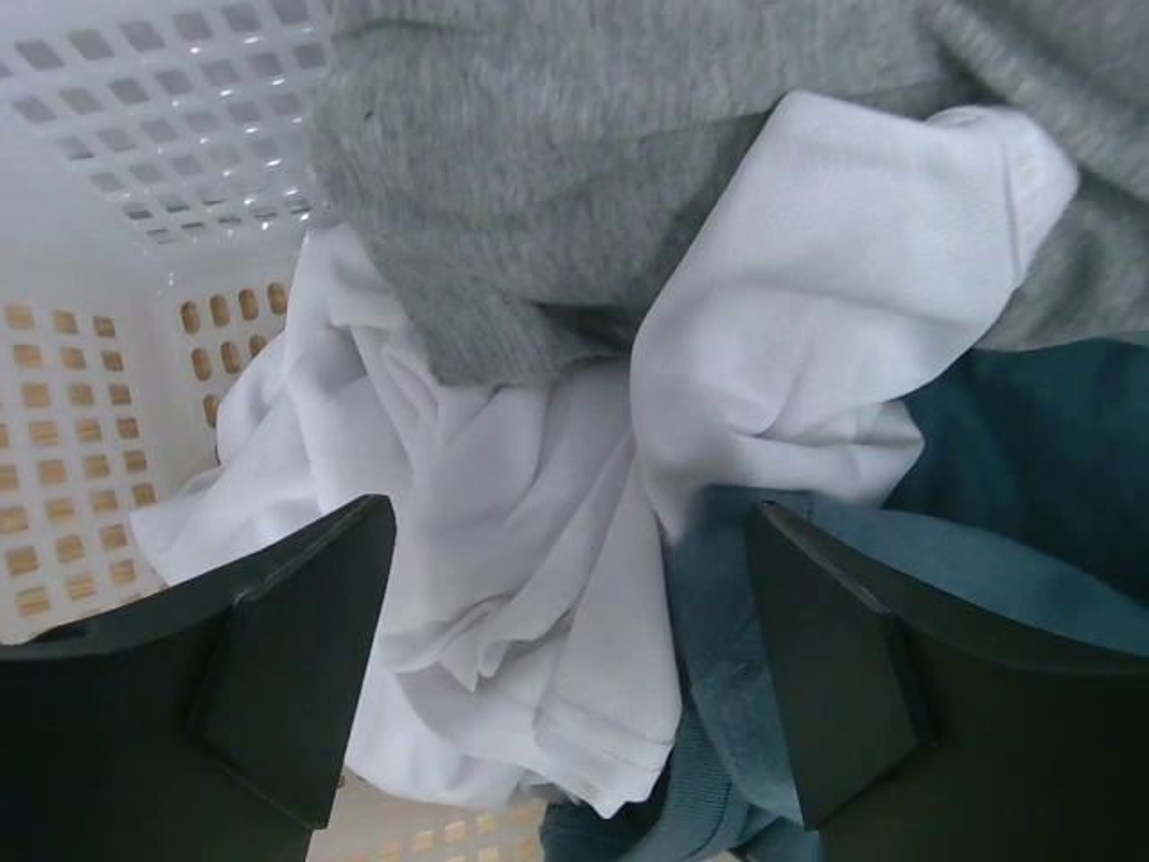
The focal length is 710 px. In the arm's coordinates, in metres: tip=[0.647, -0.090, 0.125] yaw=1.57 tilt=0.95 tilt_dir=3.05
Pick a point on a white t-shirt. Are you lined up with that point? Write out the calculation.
White t-shirt: pixel (503, 539)
Going straight down, the gripper lands at: (554, 510)
Gap right in the image: about -0.012 m
Gap up in the image: about -0.007 m
Image right, in the arm's axes = (cos(yaw), sin(yaw)) = (cos(1.57), sin(1.57)) = (0.001, 1.000)
Image up, in the arm's axes = (-sin(yaw), cos(yaw)) = (-1.000, 0.001)
Move = gap right * image right + gap up * image up = -0.012 * (0.001, 1.000) + (-0.007) * (-1.000, 0.001) = (0.007, -0.012) m
Target = tip + move = (0.647, -0.090) + (0.007, -0.012) = (0.654, -0.102) m
Distance to move = sqrt(0.007^2 + (-0.012)^2) = 0.014 m
Lined up (within 0.02 m)? 0.014 < 0.02, so yes
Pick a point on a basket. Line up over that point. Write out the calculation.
Basket: pixel (108, 108)
Going straight down, the gripper lands at: (554, 510)
Gap right in the image: about -0.106 m
Gap up in the image: about 0.095 m
Image right, in the arm's axes = (cos(yaw), sin(yaw)) = (cos(1.57), sin(1.57)) = (0.001, 1.000)
Image up, in the arm's axes = (-sin(yaw), cos(yaw)) = (-1.000, 0.001)
Move = gap right * image right + gap up * image up = -0.106 * (0.001, 1.000) + 0.095 * (-1.000, 0.001) = (-0.095, -0.106) m
Target = tip + move = (0.647, -0.090) + (-0.095, -0.106) = (0.552, -0.196) m
Distance to move = sqrt((-0.095)^2 + (-0.106)^2) = 0.142 m
Lined up before moving (within 0.02 m)? 0.142 >= 0.02, so no
